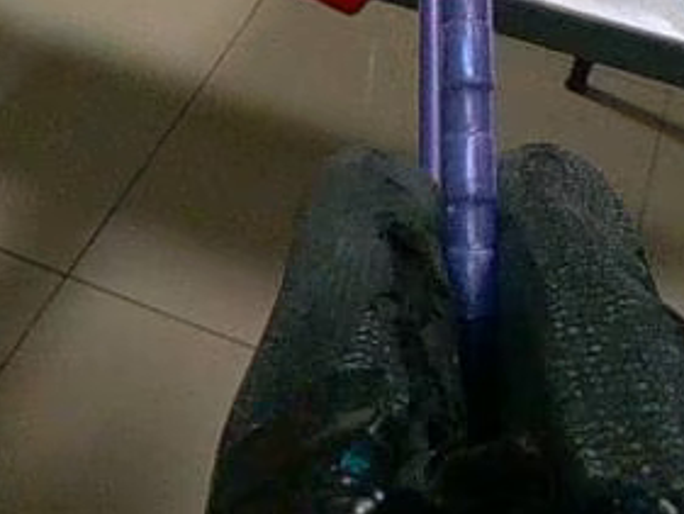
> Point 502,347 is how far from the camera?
71 mm
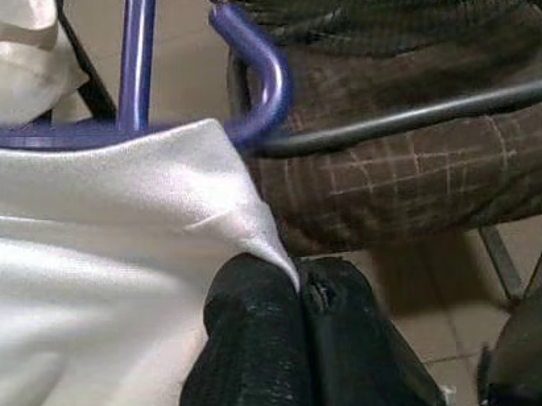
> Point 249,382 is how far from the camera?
58 mm
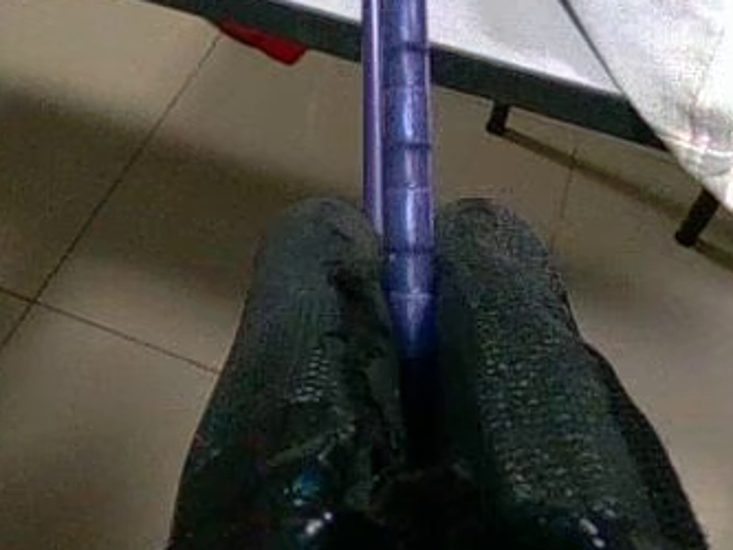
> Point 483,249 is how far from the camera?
81 mm
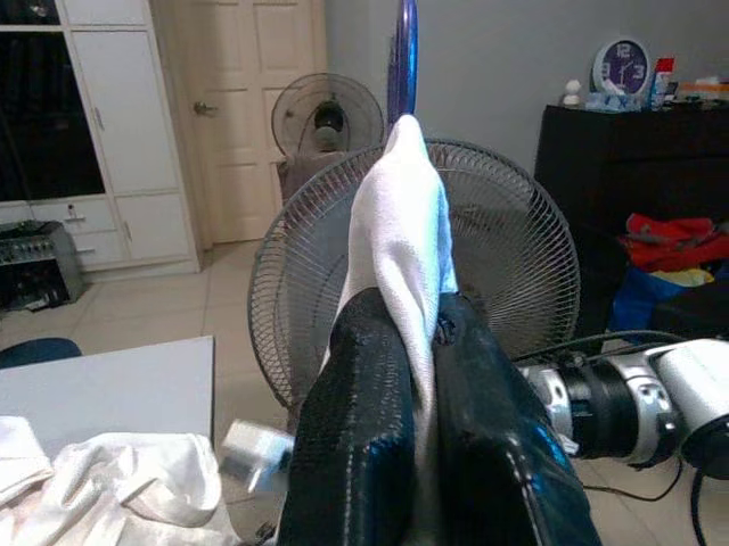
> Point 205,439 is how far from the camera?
452 mm
